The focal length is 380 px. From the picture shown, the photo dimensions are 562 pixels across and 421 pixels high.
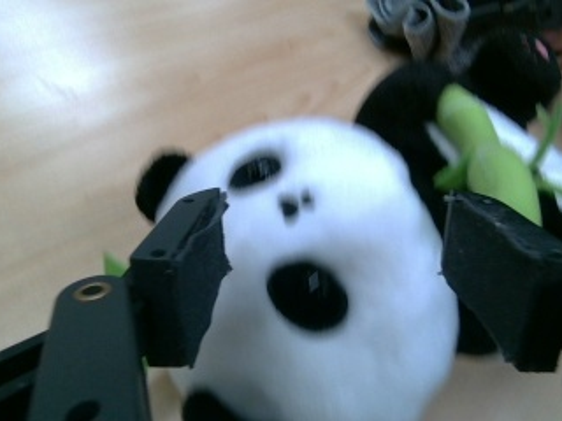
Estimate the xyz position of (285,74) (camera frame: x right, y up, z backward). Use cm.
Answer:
(0.4, 11.9, -33.3)

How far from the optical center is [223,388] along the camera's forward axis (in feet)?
0.456

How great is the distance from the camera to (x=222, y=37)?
13.61 inches

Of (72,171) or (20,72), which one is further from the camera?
(20,72)

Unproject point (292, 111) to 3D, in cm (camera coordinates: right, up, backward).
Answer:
(1.0, 8.0, -30.8)

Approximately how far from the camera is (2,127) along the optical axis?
0.247 meters

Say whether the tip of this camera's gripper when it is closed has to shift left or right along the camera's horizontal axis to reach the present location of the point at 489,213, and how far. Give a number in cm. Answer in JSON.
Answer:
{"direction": "right", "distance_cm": 3.3}

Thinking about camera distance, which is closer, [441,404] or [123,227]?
[441,404]

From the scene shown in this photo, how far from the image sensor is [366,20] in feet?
1.364

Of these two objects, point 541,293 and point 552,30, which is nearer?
point 541,293

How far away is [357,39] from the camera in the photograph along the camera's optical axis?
389mm

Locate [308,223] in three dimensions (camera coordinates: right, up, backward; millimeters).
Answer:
(10, -5, -136)

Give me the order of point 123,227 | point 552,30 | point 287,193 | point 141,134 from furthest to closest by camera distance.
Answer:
point 552,30, point 141,134, point 123,227, point 287,193

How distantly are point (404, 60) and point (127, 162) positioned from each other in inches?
11.45

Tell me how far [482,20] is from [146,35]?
287 millimetres

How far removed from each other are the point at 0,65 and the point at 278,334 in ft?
0.927

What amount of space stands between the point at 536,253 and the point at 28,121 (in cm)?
28.8

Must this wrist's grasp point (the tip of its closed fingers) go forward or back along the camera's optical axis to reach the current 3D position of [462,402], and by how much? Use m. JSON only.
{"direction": "forward", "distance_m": 0.088}

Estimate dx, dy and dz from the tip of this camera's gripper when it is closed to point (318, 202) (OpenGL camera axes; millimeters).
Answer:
(-1, 10, -25)

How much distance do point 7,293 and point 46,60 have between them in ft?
0.601

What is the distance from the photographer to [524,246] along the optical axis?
7.1 centimetres

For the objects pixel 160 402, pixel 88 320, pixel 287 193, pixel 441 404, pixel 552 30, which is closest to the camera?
pixel 88 320

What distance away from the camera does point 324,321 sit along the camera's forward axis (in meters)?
0.135

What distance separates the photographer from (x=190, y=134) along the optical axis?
27.3cm

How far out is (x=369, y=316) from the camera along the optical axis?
0.134 m

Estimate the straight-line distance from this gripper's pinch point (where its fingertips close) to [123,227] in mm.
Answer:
152

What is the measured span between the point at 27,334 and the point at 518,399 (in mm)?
259
